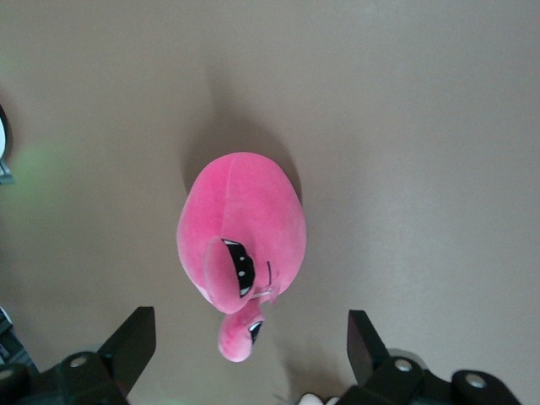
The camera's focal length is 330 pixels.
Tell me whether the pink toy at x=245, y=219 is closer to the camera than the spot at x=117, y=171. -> yes
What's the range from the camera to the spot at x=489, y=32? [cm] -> 29.7 centimeters
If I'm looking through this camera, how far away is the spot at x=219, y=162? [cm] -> 33.6 centimeters
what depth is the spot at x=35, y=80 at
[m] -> 0.425 meters
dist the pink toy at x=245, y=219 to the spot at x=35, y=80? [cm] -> 35.8 centimeters
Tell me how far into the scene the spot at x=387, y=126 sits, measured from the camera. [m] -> 0.351 meters
